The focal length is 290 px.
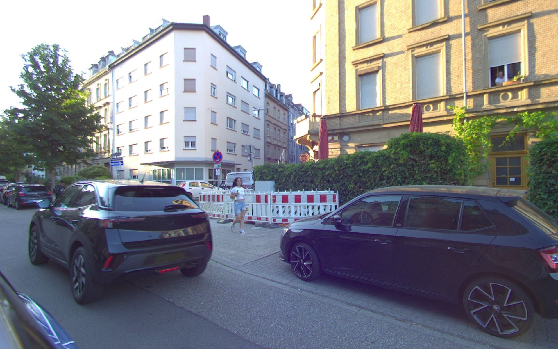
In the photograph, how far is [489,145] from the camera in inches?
461

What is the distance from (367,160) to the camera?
8420 millimetres

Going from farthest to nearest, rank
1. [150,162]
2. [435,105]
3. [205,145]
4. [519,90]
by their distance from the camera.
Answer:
[150,162], [205,145], [435,105], [519,90]

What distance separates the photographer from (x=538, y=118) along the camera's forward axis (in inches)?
426

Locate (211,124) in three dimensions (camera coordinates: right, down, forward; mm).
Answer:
(-6533, -4901, 29844)

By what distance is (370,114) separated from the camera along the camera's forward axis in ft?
51.3

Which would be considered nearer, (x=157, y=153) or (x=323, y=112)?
(x=323, y=112)

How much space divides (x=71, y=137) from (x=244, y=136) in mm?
20476

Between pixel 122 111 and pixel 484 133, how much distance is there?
1480 inches

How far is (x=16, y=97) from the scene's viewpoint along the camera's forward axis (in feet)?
62.6

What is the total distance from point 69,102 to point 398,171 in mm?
23876

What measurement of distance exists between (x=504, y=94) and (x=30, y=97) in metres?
26.9

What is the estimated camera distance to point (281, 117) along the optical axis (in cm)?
5167

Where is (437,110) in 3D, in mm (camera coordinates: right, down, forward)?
(7588, -2839, 13535)

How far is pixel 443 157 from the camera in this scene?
7140 millimetres

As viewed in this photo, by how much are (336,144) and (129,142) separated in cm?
2783

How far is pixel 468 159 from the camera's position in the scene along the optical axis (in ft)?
22.9

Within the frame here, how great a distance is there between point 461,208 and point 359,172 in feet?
17.4

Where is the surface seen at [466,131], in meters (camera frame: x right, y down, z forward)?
(8.24, -1.75, 12.45)

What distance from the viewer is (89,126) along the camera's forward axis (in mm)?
20934

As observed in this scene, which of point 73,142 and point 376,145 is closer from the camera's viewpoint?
point 376,145

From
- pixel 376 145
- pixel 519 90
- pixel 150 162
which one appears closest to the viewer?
pixel 519 90
